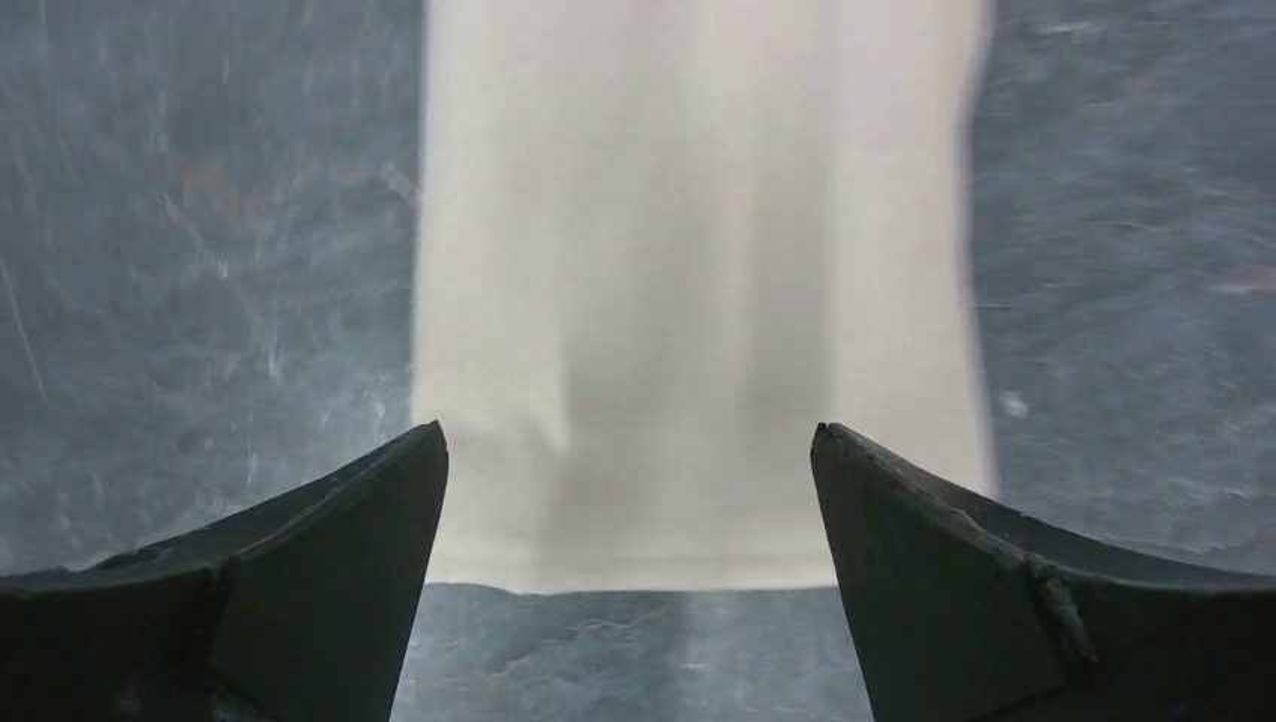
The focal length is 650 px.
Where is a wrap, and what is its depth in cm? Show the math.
Position in the image: (692, 271)
Edges: (414, 296), (971, 296)
Size in pixels = 971 - 414 = 557 px
Real size ~ 21.7 cm
Depth = focal length * real size / size in pixels = 650 * 21.7 / 557 = 25.3 cm
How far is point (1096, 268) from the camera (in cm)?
25.2
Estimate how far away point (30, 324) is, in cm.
25.7
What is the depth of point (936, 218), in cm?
25.2
